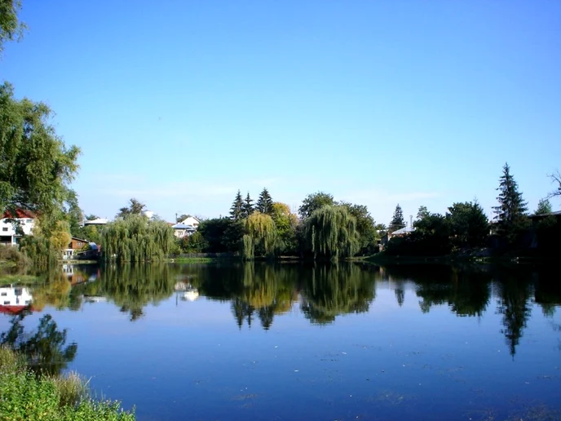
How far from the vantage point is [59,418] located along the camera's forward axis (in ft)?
20.9

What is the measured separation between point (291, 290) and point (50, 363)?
1861 centimetres

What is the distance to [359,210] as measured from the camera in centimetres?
7022

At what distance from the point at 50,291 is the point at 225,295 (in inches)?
415

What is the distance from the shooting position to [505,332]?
1628 centimetres

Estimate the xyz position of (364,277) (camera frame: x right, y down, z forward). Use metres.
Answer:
(6.39, 5.14, 38.54)

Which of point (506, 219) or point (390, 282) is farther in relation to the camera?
point (506, 219)

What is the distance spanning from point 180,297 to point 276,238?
128 feet

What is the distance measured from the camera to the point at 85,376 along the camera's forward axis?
459 inches

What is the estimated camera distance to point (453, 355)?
13.4 meters

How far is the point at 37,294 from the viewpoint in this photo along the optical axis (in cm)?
2809

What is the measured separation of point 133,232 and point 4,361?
4781 cm

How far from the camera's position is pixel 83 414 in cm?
643

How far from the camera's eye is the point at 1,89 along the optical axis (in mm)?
17714

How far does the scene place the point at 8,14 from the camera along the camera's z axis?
13.3 meters

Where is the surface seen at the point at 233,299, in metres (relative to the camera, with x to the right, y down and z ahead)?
(-2.42, 4.61, 26.00)

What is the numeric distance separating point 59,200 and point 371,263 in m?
43.5

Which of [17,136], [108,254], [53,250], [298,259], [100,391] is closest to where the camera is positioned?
[100,391]

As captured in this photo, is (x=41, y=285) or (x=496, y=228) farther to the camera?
(x=496, y=228)

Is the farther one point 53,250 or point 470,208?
point 470,208

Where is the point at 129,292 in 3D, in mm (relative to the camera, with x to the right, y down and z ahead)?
(-8968, 4861, 29850)

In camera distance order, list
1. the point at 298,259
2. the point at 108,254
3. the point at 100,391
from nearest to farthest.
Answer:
the point at 100,391 < the point at 108,254 < the point at 298,259

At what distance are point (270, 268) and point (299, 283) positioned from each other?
59.9 feet
